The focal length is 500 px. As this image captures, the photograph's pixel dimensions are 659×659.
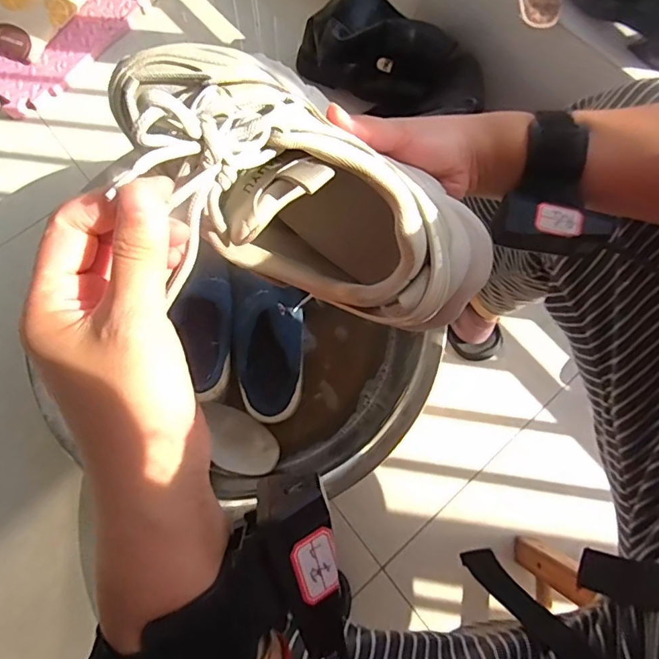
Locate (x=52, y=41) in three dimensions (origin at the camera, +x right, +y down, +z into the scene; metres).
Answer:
(-0.601, -0.621, 0.966)

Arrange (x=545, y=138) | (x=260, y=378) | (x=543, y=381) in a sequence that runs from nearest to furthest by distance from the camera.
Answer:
1. (x=545, y=138)
2. (x=260, y=378)
3. (x=543, y=381)

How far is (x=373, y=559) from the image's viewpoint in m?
0.777

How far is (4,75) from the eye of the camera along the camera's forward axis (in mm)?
937

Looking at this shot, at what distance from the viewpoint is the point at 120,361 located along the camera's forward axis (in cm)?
17.3

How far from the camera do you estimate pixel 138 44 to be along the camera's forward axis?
3.303ft

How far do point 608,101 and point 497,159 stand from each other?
0.155m

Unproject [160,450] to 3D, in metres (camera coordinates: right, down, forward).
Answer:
(-0.061, 0.042, 0.184)

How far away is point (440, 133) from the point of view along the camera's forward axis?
0.312 m

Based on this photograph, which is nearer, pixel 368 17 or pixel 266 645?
pixel 266 645

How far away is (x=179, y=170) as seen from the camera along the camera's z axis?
21.4 centimetres

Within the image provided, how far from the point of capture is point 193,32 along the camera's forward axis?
3.317ft

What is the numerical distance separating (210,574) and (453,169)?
0.269 metres

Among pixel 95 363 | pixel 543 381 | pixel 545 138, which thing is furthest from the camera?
pixel 543 381

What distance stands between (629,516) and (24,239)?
3.233 feet

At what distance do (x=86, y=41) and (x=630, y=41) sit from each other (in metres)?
1.028

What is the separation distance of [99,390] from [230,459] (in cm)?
58.9

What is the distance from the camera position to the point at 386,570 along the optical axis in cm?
77.5

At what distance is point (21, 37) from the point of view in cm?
92.2

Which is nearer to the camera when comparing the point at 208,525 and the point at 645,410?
the point at 208,525

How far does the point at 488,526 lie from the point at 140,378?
72.5 cm

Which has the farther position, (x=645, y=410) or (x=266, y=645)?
(x=645, y=410)

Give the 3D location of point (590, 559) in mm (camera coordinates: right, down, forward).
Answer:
(221, 191, 474)
